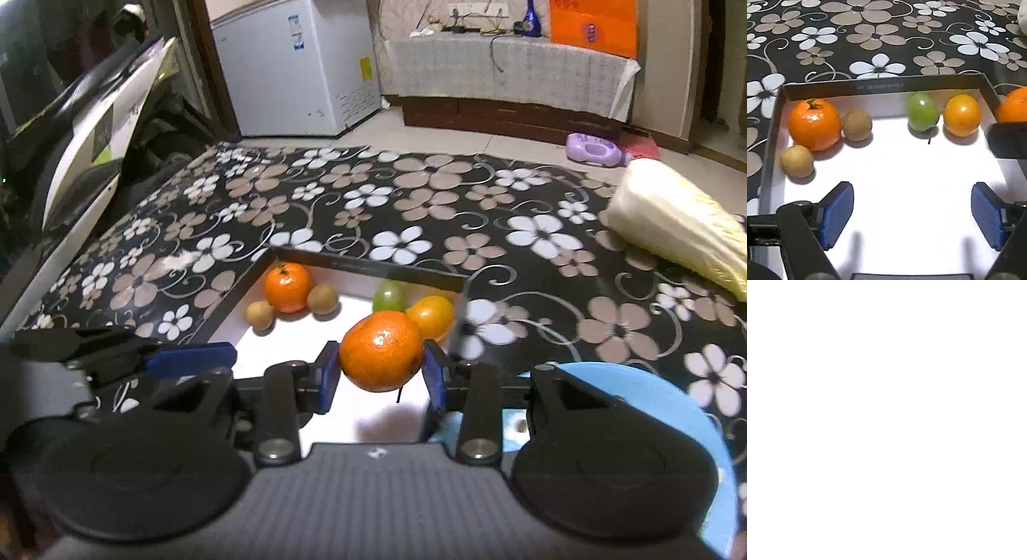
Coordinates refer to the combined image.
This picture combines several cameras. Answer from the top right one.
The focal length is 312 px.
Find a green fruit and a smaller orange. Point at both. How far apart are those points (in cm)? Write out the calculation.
Green fruit: pixel (923, 112), depth ≈ 25.3 cm
Smaller orange: pixel (962, 116), depth ≈ 25.0 cm
Offset in the image plane ≈ 3.2 cm
Depth offset = 25.3 - 25.0 = 0.3 cm
Straight-line distance = sqrt(offset in the image plane^2 + depth offset^2) = sqrt(3.2^2 + 0.3^2) = 3.2 cm
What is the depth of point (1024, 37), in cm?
43.3
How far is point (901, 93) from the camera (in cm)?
26.3
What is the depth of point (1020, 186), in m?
0.218
